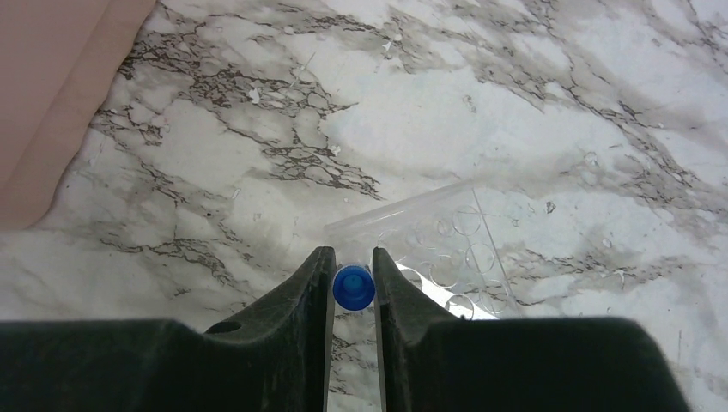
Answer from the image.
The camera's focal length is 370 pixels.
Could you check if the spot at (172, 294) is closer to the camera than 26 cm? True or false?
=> True.
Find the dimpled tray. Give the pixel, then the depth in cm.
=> (446, 245), 21 cm
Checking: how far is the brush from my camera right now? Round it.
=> No brush visible.
